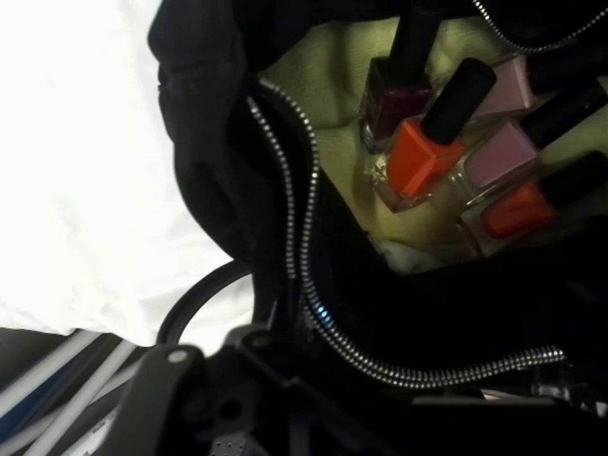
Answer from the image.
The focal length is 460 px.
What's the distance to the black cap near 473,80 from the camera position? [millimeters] ~202 millimeters
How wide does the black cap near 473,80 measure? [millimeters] ~17 millimeters
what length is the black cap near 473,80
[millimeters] ~39 millimeters
